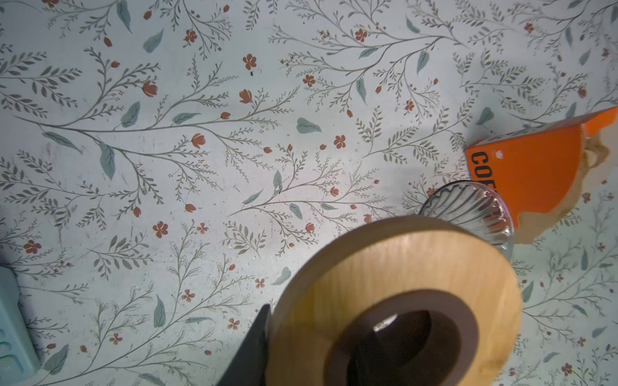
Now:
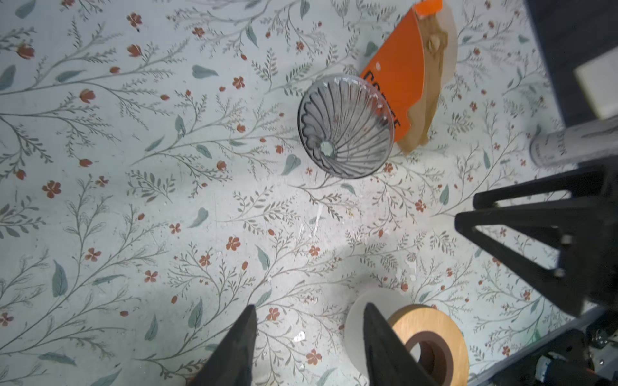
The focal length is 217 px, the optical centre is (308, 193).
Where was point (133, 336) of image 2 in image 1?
[212, 373]
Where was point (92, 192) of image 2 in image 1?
[193, 237]
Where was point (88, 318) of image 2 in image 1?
[179, 351]
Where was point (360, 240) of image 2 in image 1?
hidden
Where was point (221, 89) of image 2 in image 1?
[322, 147]
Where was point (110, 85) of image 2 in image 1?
[219, 131]
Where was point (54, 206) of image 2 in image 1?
[161, 245]
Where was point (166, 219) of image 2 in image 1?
[253, 273]
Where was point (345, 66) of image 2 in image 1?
[452, 133]
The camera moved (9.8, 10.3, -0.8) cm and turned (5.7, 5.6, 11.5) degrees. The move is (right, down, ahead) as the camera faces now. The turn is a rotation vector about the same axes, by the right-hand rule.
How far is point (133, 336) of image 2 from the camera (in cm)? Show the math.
In image 1: (212, 373)
Lens distortion: small, but non-square pixels can throw off triangulation
Estimated depth ~ 23.6 cm
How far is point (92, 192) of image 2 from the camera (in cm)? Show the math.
In image 1: (193, 237)
Lens distortion: small
With the camera's turn undone = (193, 237) rotated by (-5.7, -5.6, -11.5) degrees = (175, 290)
Parallax in y = 290 - 192 = 98 px
Pixels from centre = 290 - 193 = 97 px
Depth = (focal length * move down - pixels from centre * move ahead) / parallax = (217 * 10.3 - 97 * (-0.8)) / 98 = (2235.1 - (-77.6)) / 98 = 2312.7 / 98 = 23.6 cm
